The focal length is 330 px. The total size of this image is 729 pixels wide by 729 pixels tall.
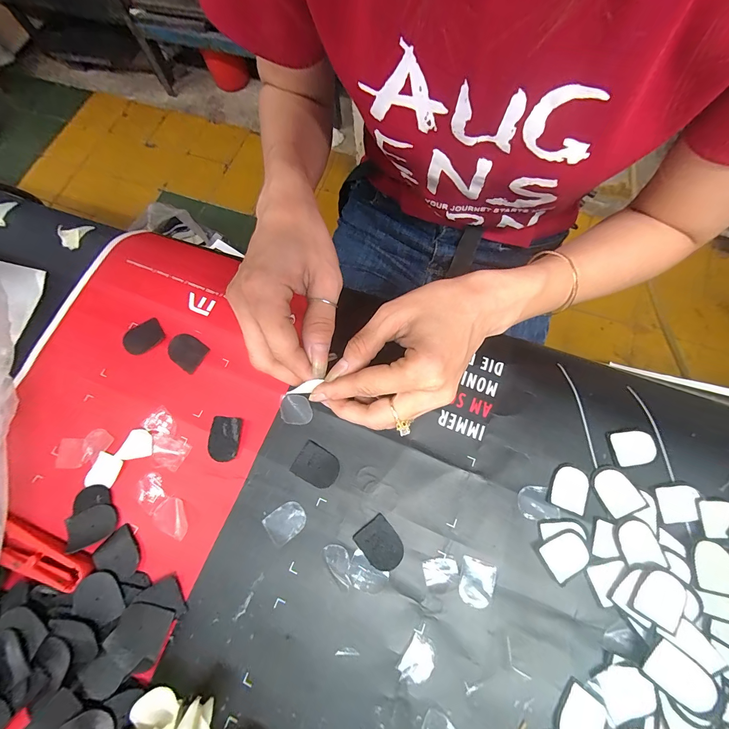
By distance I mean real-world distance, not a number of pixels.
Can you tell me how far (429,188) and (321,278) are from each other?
16.9 cm

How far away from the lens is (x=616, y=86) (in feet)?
0.588

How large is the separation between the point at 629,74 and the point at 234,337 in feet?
1.009

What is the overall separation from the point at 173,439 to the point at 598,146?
37.3 cm

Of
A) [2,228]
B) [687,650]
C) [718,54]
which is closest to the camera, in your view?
[718,54]

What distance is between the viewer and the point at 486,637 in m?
0.220

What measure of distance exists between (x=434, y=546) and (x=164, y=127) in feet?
5.934

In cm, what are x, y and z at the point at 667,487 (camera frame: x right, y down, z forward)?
(22.4, 9.1, 24.2)

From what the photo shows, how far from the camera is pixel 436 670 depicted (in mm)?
215

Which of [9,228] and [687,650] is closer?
[687,650]

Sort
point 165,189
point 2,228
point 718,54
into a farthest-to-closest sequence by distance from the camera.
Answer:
1. point 165,189
2. point 2,228
3. point 718,54

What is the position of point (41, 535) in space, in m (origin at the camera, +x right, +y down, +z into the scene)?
(-0.241, 0.128, 0.243)

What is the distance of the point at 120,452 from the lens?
10.19 inches

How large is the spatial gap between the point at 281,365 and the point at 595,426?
0.803 ft

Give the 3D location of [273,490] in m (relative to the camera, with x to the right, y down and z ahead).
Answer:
(-0.070, 0.097, 0.252)

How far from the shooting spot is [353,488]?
0.821 feet

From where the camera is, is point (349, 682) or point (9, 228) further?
point (9, 228)

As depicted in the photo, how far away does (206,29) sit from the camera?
3.760 ft

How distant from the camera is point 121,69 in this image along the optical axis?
4.800 ft

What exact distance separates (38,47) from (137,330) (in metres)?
2.214

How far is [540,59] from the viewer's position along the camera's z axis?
0.179 meters

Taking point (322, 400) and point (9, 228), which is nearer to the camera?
point (322, 400)

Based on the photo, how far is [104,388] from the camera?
28.1 cm
